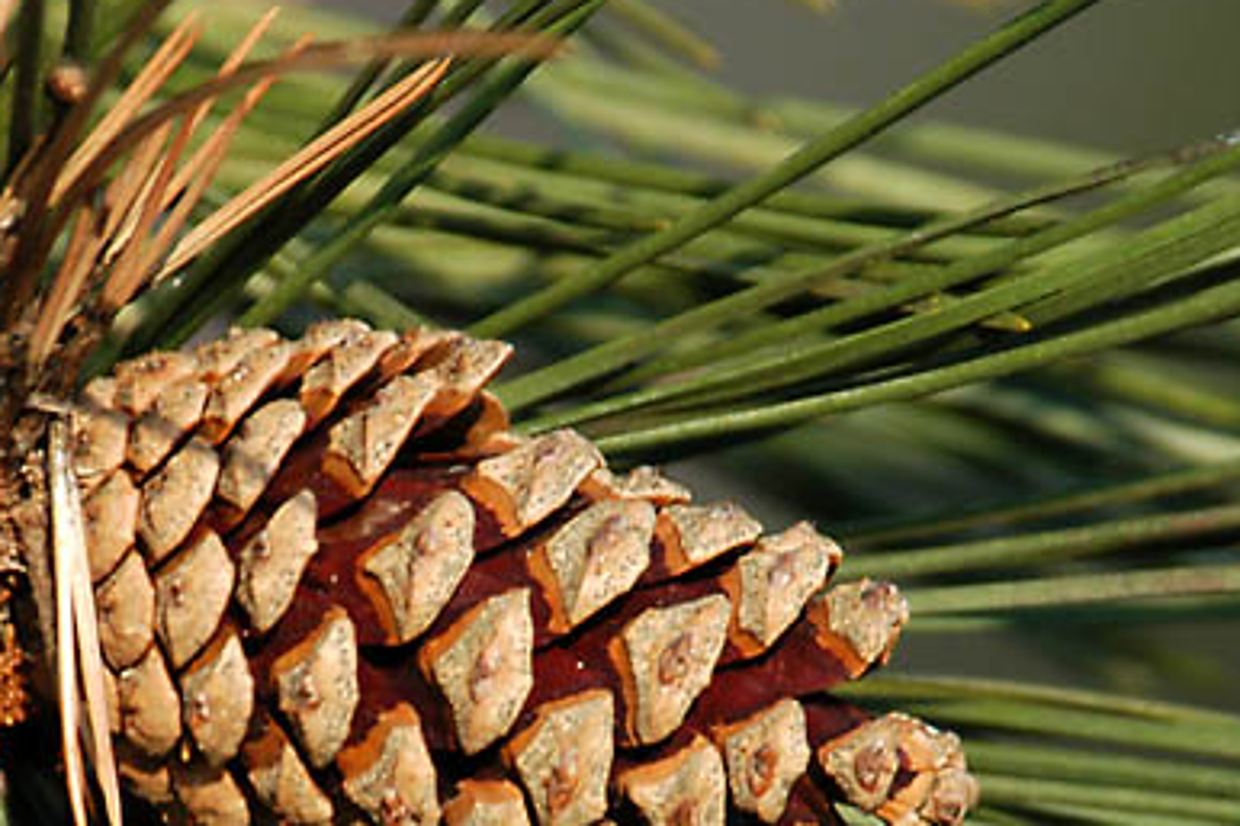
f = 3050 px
Say the depth of the brown pine cone seen at [477, 637].
A. 22.9 cm
B. 47.0 cm
C. 32.8 cm
D. 67.3 cm
Answer:
A. 22.9 cm
